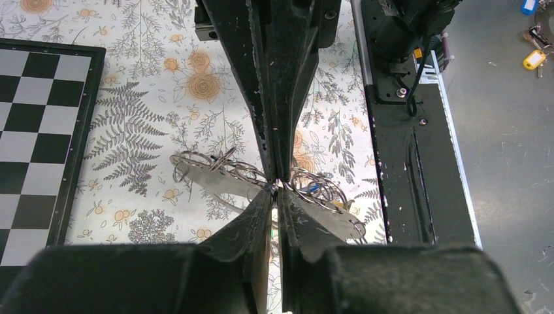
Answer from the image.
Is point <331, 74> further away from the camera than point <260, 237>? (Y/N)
Y
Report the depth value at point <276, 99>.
about 117mm
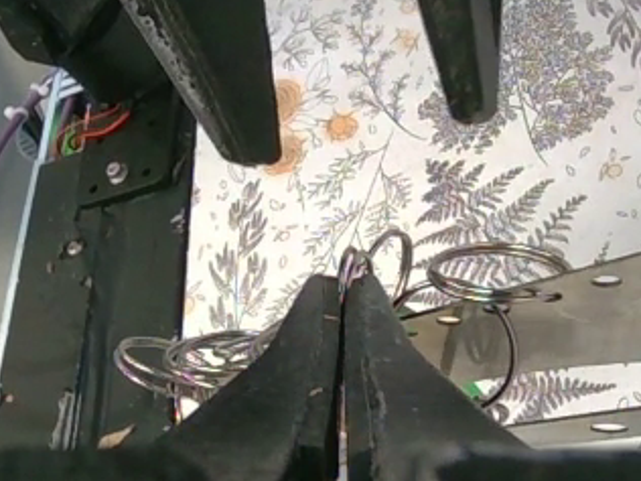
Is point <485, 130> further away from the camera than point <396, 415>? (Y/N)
Y
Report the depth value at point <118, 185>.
about 556mm
